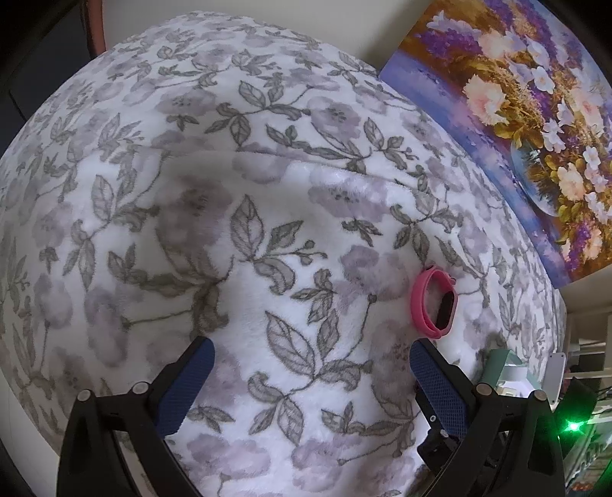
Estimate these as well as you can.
Query: Relative to the camera, is the spot at (440, 134) farther off than the spot at (176, 234)? Return a boolean.
Result: true
Query: Tell me how far into the scene the spot at (261, 362) sits, measured from the camera. Round it.
Result: The estimated depth of the spot at (261, 362) from the camera is 16 cm.
Query: Which of the spot at (336, 198) and the spot at (298, 453) is at the front, depth-wise?
Result: Between the spot at (336, 198) and the spot at (298, 453), the one more in the foreground is the spot at (298, 453).
Query: Roughly how far is the spot at (298, 453) from the spot at (192, 264) in the actual scene? Round it.
Result: The distance of the spot at (298, 453) from the spot at (192, 264) is about 17 cm.
Query: In this picture, how far from the camera is the spot at (192, 264)? Round it.
Result: From the lens, the spot at (192, 264) is about 16 cm away.
Query: How far is the spot at (176, 351) from me, looking through this camera? Round it.
Result: The camera's distance to the spot at (176, 351) comes out to 14 cm.
